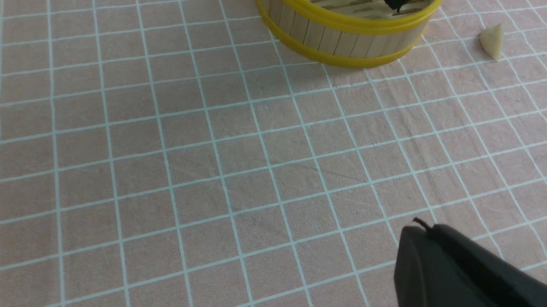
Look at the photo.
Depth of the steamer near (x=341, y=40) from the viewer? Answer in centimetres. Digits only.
42.2
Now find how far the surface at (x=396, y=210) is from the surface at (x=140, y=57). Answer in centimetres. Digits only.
31.6
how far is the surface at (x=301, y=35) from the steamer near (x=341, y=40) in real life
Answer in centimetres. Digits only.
4.6
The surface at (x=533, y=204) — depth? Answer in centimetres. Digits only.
41.7
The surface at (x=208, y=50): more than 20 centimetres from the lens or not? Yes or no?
yes
